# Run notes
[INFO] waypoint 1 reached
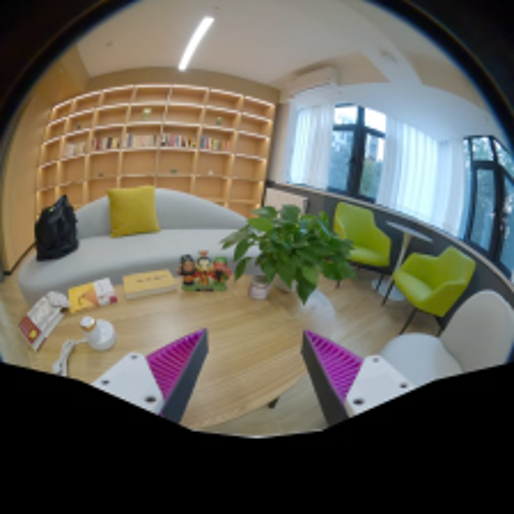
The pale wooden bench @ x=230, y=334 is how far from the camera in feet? 1.8
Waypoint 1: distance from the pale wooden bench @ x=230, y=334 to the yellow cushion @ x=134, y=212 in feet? 4.0
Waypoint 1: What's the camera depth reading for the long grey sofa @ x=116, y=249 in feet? 3.3
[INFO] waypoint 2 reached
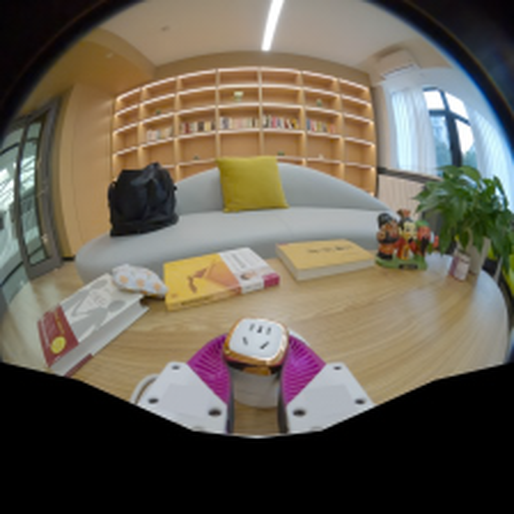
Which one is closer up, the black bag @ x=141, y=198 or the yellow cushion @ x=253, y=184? black bag
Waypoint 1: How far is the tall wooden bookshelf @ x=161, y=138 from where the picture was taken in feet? 7.3
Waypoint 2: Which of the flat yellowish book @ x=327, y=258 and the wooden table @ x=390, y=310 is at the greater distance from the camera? flat yellowish book
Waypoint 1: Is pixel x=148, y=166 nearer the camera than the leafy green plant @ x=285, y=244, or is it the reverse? leafy green plant @ x=285, y=244
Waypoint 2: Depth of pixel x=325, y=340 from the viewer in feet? 0.8
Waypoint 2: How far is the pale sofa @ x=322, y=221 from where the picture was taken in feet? 3.2
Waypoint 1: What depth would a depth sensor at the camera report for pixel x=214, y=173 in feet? 9.7
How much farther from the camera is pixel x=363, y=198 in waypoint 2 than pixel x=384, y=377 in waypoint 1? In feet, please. 4.1
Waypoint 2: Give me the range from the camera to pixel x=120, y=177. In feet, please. 2.3
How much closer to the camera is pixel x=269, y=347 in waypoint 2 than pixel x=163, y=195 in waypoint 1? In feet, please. 4.5
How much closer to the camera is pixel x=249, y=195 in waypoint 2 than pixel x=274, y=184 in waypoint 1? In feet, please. 6.8
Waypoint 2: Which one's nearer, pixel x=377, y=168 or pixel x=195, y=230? pixel x=195, y=230
